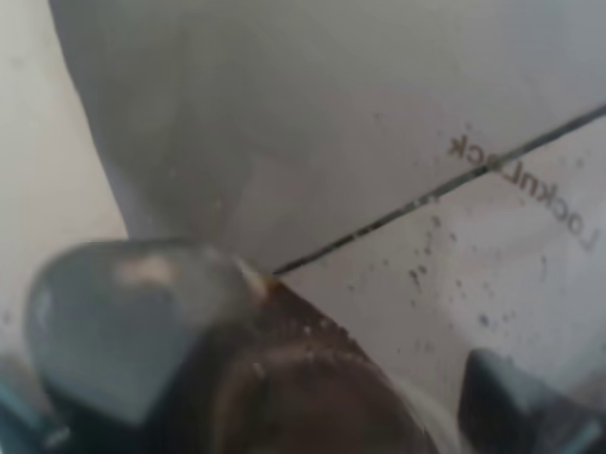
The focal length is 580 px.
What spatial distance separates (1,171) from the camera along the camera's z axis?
0.23 metres

